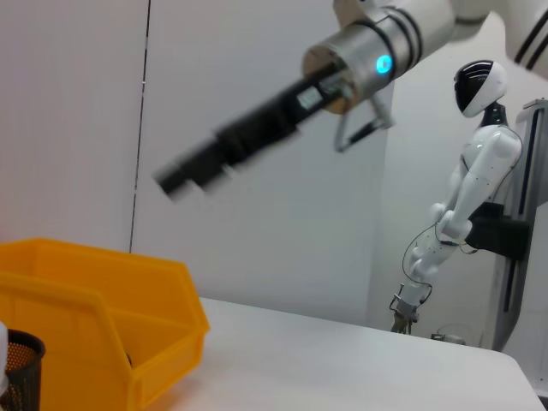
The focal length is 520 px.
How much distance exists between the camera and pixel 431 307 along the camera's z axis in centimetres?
234.3

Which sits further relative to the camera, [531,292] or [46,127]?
[531,292]

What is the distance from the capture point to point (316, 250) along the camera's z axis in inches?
32.05

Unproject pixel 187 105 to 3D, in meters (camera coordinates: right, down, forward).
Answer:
(-0.130, -0.164, 0.837)

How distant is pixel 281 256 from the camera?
82.4cm

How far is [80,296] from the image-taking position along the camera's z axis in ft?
1.33

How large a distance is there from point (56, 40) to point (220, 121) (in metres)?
0.28

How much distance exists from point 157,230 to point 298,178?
248 millimetres

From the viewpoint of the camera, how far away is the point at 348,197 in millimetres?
802

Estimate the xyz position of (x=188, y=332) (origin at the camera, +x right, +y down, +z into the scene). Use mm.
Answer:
(-78, 123, 514)

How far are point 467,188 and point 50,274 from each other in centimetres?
147.8

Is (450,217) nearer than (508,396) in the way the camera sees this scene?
No

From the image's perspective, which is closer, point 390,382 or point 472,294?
point 390,382

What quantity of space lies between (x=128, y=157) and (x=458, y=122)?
1725 millimetres

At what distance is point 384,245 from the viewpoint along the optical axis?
2.31 metres

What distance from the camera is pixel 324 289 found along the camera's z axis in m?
0.81

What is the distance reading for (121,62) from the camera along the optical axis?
81.8 cm

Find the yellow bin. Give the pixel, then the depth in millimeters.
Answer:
(103,326), 403 millimeters
